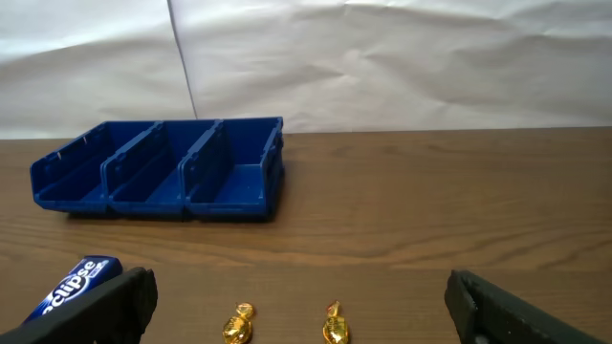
**During a left-to-right gripper sweep in the camera's view, is the blue pack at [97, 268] reached before or after the gripper's present spot?
1) before
2) after**
1

**In a selfie-style mirrored version of this photo, is the blue tray at [164, 167] on the left side?
1) yes
2) no**
2

